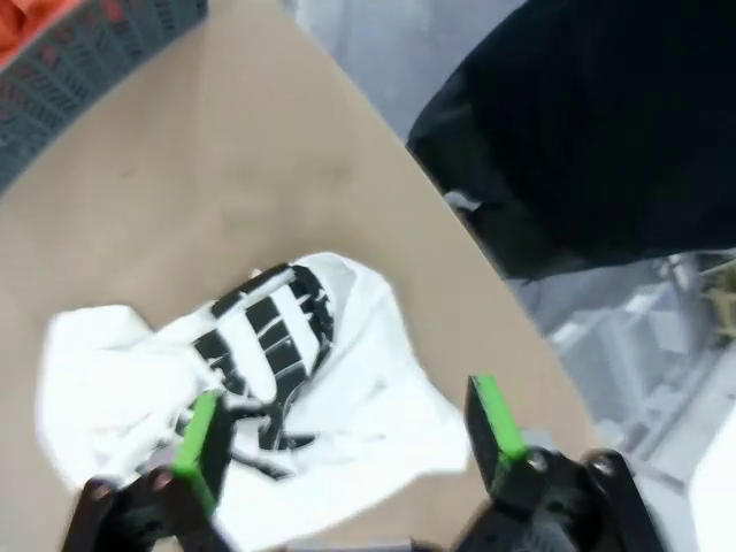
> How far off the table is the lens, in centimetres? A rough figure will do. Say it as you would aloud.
Thirty-two centimetres.
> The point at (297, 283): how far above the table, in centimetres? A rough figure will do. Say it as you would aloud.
Six centimetres.
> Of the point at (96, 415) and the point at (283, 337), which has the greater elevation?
The point at (283, 337).
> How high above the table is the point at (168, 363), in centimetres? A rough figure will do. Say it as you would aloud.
Four centimetres.
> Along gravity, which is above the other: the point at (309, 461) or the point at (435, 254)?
The point at (309, 461).
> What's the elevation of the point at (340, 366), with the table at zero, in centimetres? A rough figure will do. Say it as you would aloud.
Six centimetres.
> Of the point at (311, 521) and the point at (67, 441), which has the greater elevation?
The point at (311, 521).
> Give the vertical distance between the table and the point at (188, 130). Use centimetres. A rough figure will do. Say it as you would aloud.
Zero centimetres.
